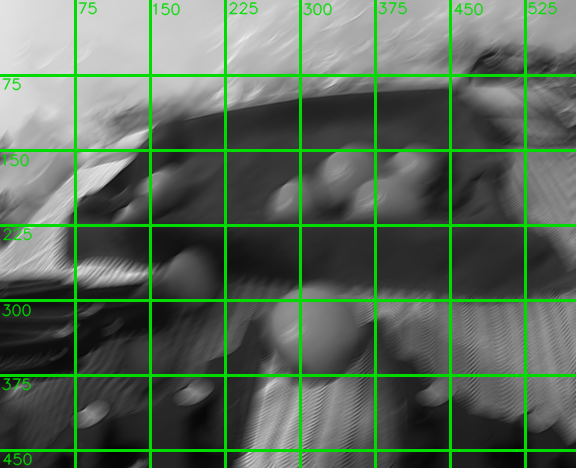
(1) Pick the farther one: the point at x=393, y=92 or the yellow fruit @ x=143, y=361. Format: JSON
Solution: {"value": "point at x=393, y=92"}
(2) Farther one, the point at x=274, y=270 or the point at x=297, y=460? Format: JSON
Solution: {"value": "point at x=274, y=270"}
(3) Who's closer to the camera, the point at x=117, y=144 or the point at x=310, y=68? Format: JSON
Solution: {"value": "point at x=310, y=68"}
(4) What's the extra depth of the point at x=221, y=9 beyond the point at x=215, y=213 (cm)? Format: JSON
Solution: {"value_cm": 18.4}
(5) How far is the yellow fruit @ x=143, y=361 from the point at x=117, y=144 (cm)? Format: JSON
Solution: {"value_cm": 42.6}
